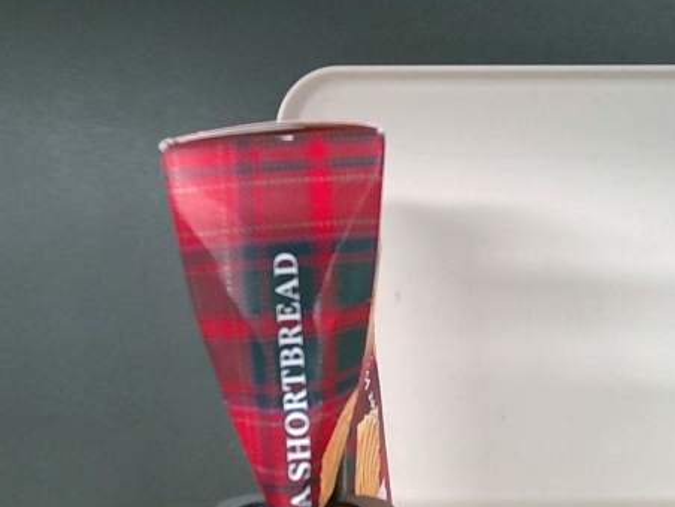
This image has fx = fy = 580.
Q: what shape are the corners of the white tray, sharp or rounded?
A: rounded
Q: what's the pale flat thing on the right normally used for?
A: holding or carrying items
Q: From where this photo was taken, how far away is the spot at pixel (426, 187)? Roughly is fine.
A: Approx. 332 mm.
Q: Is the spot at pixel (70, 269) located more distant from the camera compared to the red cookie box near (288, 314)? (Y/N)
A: Y.
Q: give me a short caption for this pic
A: Tartan shortbread packet held over a white tray
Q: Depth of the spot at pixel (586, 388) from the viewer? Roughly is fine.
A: Approx. 339 mm.
